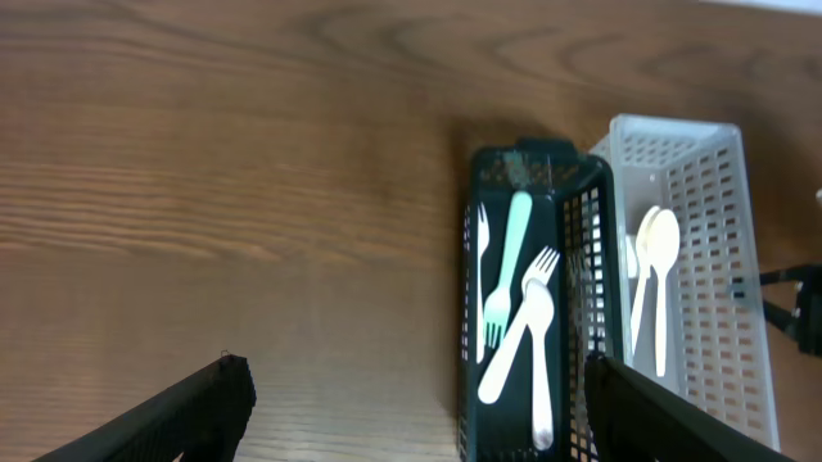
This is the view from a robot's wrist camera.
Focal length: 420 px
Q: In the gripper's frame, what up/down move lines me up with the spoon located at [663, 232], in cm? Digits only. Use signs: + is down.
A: 11.8
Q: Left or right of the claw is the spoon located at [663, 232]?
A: right
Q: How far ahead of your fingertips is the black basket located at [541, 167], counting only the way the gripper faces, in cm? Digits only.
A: 29.2
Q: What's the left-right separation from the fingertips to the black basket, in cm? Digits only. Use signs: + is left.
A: -11.5
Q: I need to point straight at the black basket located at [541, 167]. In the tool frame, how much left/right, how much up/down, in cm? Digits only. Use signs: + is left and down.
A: (-11.5, 4.1)
